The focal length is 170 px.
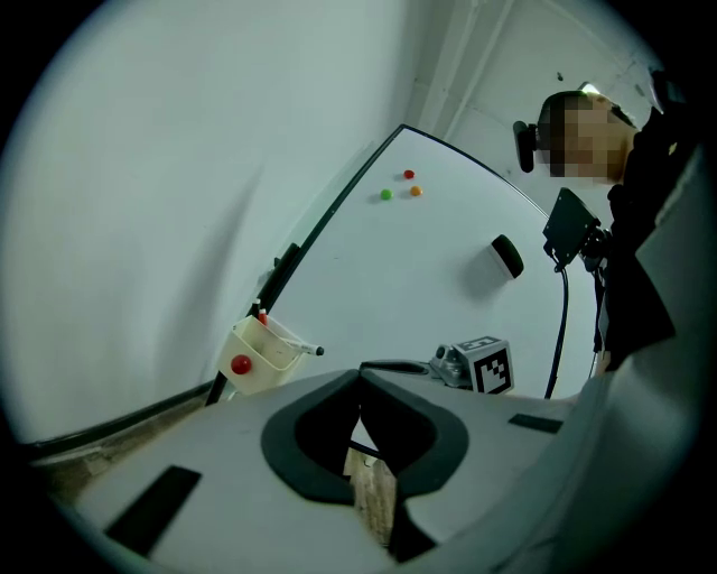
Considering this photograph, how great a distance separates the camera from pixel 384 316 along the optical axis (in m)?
0.331

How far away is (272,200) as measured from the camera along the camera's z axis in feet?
2.171

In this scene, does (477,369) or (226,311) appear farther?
(226,311)

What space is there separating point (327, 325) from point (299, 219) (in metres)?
0.815

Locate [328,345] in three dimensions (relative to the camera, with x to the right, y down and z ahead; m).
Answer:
(-0.054, 0.117, 0.322)

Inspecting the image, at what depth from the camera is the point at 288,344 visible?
0.273 meters

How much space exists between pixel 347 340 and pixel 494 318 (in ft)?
1.108

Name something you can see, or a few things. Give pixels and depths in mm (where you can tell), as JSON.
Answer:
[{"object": "black eraser", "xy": [506, 256], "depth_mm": 307}, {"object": "whiteboard", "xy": [448, 258], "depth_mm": 349}, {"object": "person", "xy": [644, 213]}, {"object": "cup", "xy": [267, 352], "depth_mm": 267}]

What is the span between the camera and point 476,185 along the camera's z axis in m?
0.383

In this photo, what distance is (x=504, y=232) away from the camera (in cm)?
35.8

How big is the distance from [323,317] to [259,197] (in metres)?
0.592

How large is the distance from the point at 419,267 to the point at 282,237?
0.797 metres

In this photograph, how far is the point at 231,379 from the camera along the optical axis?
221 millimetres

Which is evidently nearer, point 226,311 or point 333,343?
point 333,343

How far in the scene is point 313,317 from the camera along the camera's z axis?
33.1 cm

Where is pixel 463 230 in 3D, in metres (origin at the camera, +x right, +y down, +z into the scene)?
(0.259, -0.137, 0.360)

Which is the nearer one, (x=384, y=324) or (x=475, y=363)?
(x=475, y=363)

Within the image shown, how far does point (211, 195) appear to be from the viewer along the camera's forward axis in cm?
39.2
